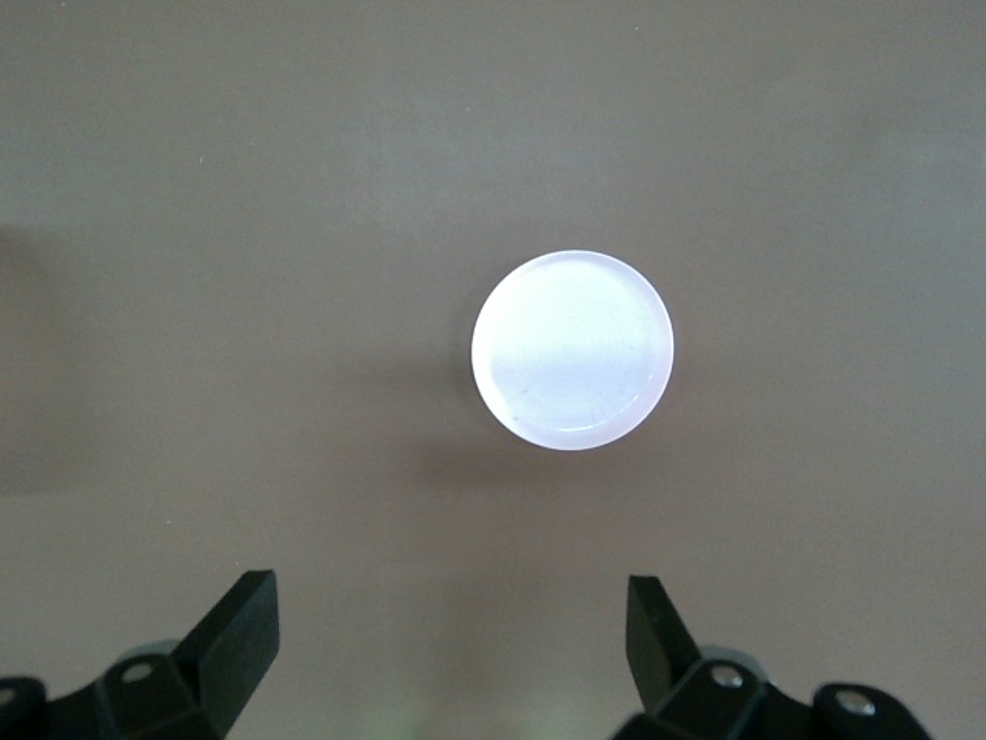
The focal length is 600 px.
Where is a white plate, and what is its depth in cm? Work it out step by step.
Position in the image: (573, 338)
Edge pixels: (472, 350), (672, 350)
Apparent size = 672 - 472 = 200 px
Actual size ≈ 18.4 cm
Distance = focal length · actual size / apparent size = 600 · 18.4 / 200 = 55.2 cm
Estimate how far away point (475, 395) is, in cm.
56.9
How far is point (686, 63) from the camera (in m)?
0.519
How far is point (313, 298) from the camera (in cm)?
55.1
